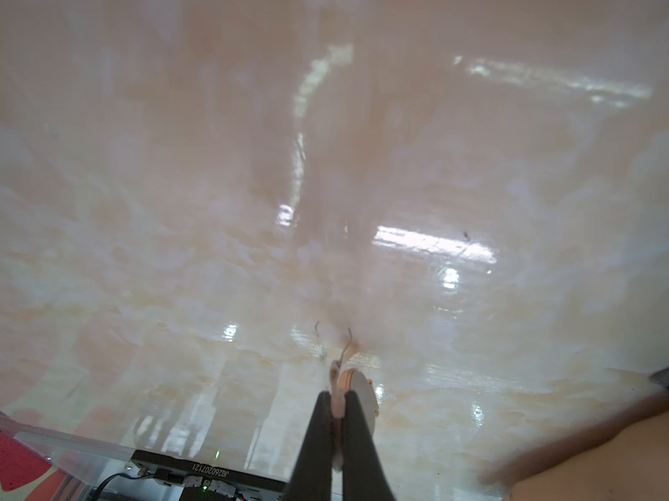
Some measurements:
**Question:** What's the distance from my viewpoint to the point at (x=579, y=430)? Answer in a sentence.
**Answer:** From where the picture was taken, the point at (x=579, y=430) is about 0.167 metres away.

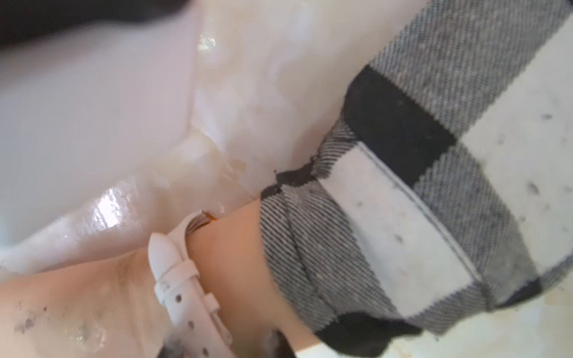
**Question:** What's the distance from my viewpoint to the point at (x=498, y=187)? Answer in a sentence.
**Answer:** From where the picture was taken, the point at (x=498, y=187) is about 0.097 metres away.

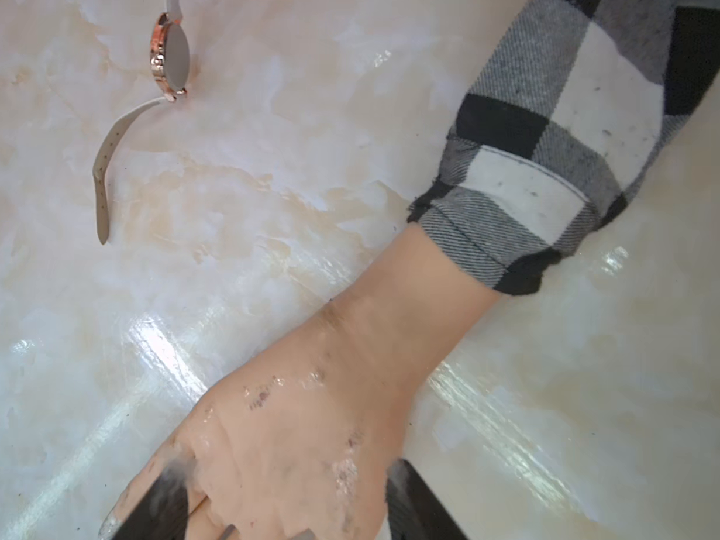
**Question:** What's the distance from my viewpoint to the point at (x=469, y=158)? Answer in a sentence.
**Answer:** From where the picture was taken, the point at (x=469, y=158) is about 0.153 metres away.

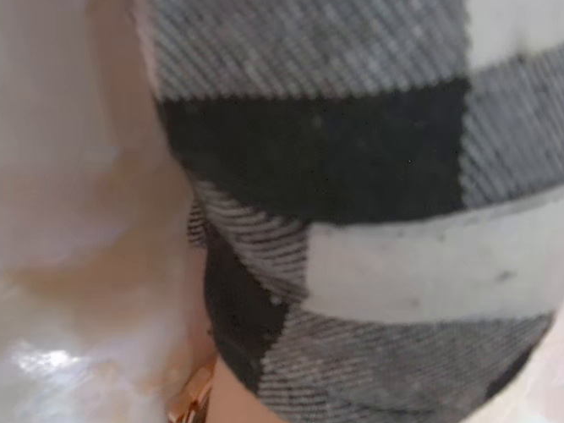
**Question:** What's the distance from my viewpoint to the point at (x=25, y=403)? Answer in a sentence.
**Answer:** From where the picture was taken, the point at (x=25, y=403) is about 0.097 metres away.

